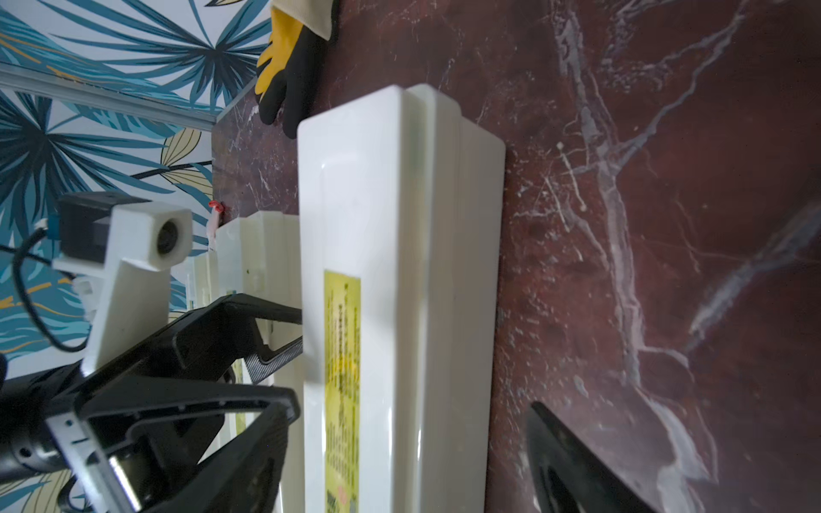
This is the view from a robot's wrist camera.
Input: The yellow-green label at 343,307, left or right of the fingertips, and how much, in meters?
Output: Roughly 0.029 meters to the left.
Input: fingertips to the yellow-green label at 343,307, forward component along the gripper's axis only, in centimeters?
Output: 4.8 centimeters from the fingertips.
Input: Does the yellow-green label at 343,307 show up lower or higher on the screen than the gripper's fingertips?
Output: In the photo, the yellow-green label at 343,307 appears higher than the gripper's fingertips.
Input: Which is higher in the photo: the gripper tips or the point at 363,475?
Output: In the photo, the gripper tips appear higher than the point at 363,475.
